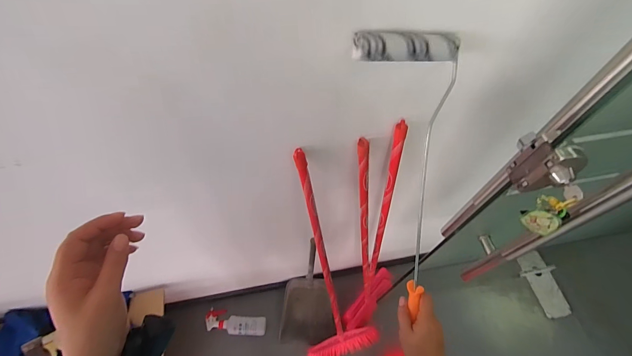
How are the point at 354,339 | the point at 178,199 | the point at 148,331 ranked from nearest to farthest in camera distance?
the point at 148,331, the point at 178,199, the point at 354,339

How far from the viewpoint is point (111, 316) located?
0.28 m

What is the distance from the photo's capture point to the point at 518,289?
159.5 cm

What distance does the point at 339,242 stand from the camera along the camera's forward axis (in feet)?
4.00

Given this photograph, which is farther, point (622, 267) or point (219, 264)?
point (622, 267)

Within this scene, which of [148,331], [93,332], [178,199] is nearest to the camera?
[93,332]

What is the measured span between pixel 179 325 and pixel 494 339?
157.9 cm

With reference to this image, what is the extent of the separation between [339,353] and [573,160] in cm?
122.0

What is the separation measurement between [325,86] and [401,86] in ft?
0.46

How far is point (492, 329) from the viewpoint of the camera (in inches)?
65.09

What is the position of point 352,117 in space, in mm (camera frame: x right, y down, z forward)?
(71, -121, 606)

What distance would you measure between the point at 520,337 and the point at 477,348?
226 millimetres

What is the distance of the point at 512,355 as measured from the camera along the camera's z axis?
1578 millimetres

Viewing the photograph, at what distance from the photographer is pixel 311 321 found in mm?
1454

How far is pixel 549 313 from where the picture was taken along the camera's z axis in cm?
154.0

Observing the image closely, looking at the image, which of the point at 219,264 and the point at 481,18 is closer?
the point at 481,18

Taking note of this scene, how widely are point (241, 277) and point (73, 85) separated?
0.92 meters

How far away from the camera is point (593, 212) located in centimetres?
47.6

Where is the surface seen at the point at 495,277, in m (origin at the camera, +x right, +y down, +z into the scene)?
(0.958, 0.532, 1.652)

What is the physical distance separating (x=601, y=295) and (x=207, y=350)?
1.84 meters

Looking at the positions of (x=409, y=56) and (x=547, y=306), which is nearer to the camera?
(x=409, y=56)

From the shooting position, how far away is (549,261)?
1.67 metres

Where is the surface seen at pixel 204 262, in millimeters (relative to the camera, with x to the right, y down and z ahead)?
(-408, 309, 1102)
